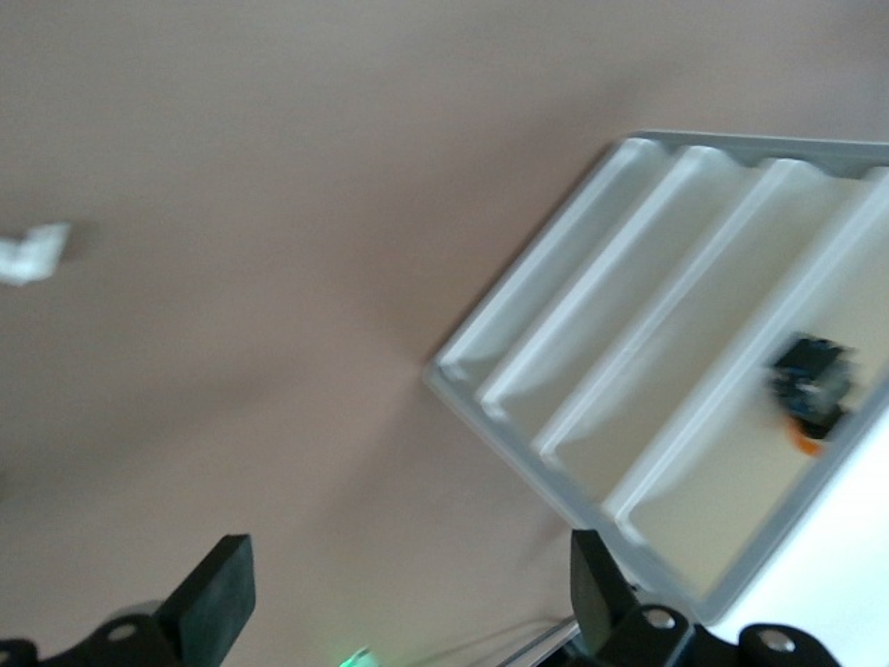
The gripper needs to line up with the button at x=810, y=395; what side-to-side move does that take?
For the button at x=810, y=395: 20.1 centimeters to the right.
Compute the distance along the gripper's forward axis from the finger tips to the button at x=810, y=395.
12.0 centimeters from the fingertips.
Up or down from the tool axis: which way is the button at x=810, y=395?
For pointing at the button at x=810, y=395, the required vertical shift in the gripper frame is up.
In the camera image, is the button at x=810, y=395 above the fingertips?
Yes.
